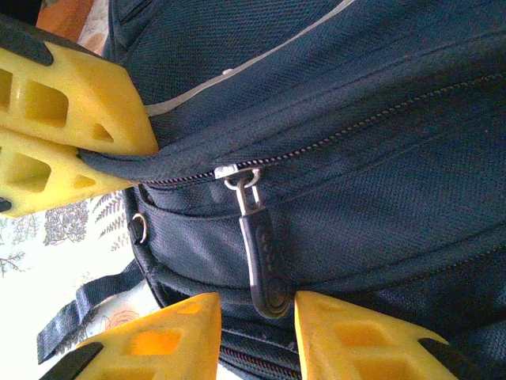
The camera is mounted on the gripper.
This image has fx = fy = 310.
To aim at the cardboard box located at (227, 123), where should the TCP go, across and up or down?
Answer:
This photo doesn't show any cardboard box.
Where in the image do you see any slider, and how far from the camera (in cm)?
Answer:
(229, 171), 8.2 cm
